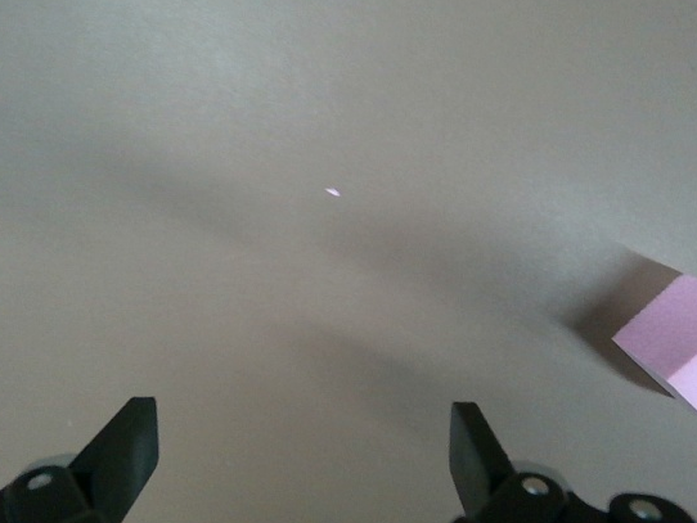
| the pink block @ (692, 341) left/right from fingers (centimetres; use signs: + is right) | 20.2 |
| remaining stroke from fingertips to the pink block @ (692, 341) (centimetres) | 10.3 |
